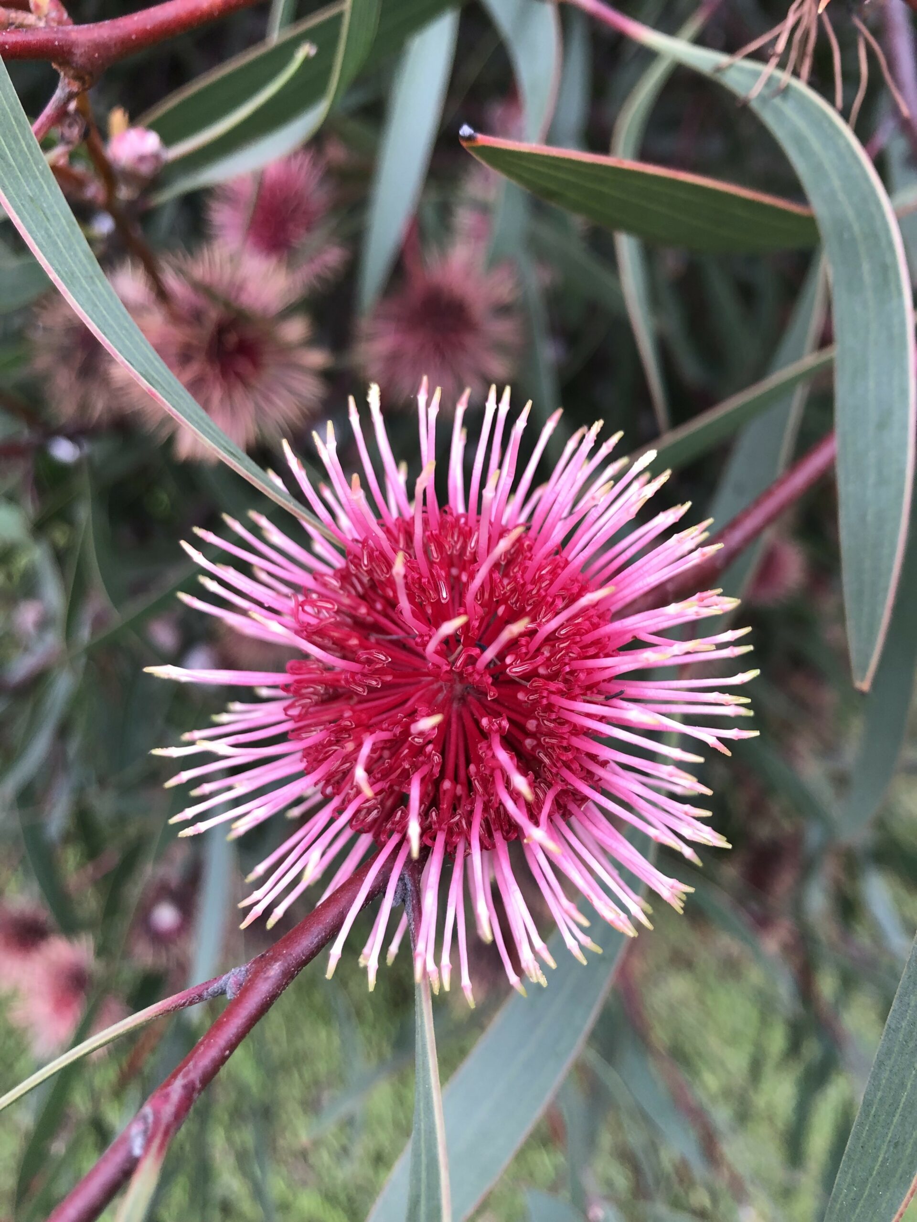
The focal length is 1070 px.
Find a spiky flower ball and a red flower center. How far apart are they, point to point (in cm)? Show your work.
Spiky flower ball: pixel (465, 687), depth ~ 10.9 cm
Red flower center: pixel (442, 679), depth ~ 10.8 cm
Gap in the image plane ~ 0.3 cm
Depth gap = 10.9 - 10.8 = 0.1 cm
Total distance = sqrt(gap in the image plane**2 + depth gap**2) = sqrt(0.3**2 + 0.1**2) = 0.3 cm
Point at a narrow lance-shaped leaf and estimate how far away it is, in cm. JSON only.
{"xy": [649, 198], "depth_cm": 12.9}
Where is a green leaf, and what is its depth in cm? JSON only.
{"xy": [632, 245], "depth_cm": 15.2}
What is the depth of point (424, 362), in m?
0.177
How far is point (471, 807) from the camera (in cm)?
10.2
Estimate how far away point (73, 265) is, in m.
0.100
